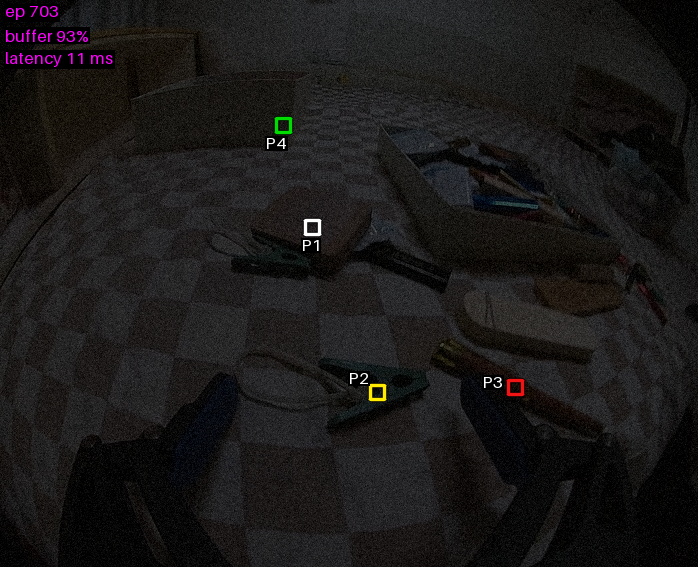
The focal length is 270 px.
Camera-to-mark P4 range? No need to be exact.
34 cm

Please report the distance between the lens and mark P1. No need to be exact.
18 cm

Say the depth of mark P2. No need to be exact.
11 cm

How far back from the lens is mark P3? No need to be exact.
12 cm

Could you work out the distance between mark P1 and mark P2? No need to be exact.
12 cm

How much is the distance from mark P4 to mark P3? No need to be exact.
43 cm

